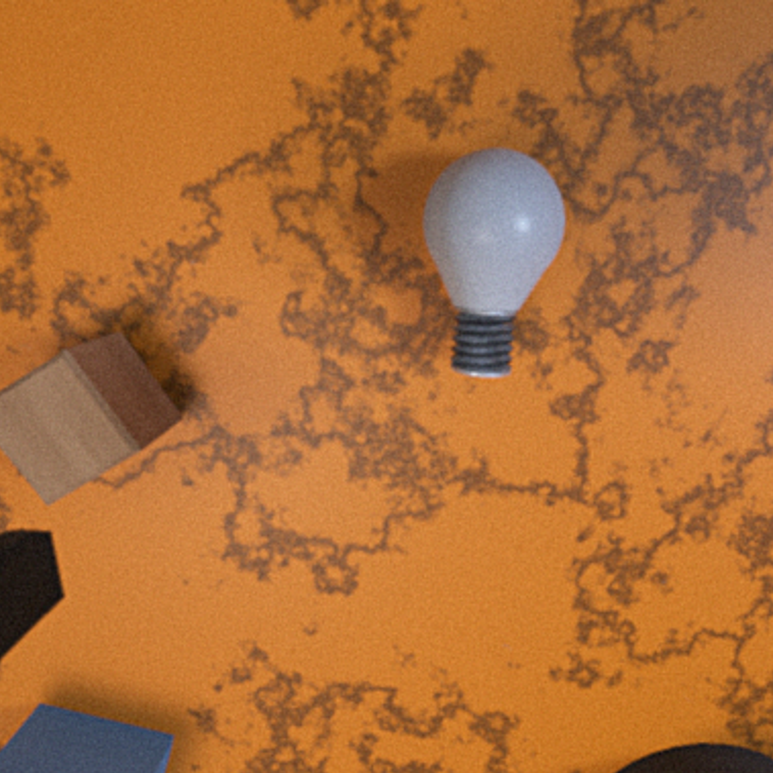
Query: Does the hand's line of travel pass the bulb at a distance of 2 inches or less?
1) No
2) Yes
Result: 2)
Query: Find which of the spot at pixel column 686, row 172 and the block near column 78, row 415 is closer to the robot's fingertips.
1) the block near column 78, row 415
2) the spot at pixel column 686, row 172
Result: 1)
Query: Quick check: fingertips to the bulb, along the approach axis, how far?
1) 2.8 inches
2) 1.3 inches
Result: 1)
